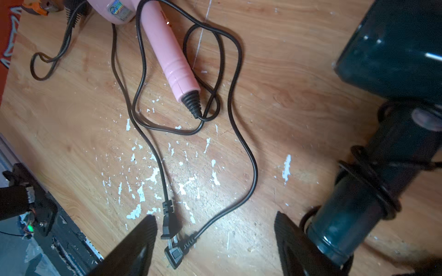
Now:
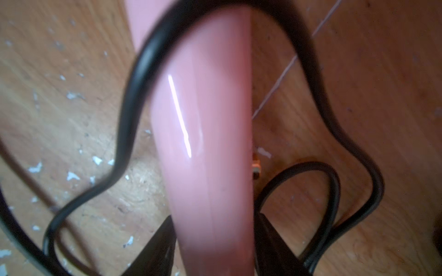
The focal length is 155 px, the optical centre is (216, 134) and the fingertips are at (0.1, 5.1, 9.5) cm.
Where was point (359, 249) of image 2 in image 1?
[279, 99]
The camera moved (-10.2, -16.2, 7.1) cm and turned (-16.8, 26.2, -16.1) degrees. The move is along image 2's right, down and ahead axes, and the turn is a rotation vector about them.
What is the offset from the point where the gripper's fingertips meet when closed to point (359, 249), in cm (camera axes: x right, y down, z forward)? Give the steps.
Match in image 1: (279, 99)
Lens distortion: small
With the camera's turn undone = (279, 99) rotated by (16.8, -26.2, 16.1) degrees = (221, 62)
Parallax in y = 62 - 249 = -187 px
Pixels from centre = 62 - 134 = -72 px
Depth = (focal length · move down - pixels from centre · move ahead) / parallax = (155 · (-16.2) - (-72) · 7.1) / (-187) = (-2511 - (-511.2)) / (-187) = -1999.8 / (-187) = 10.7 cm
Right of the camera ≈ 9.9 cm
Down from the camera ≈ 7.4 cm
Offset = (right, down, depth) - fingertips = (9.9, 7.4, 10.7) - (0.1, 5.1, 9.5) = (9.8, 2.3, 1.2) cm
If I closed now, would that point be between the fingertips? no
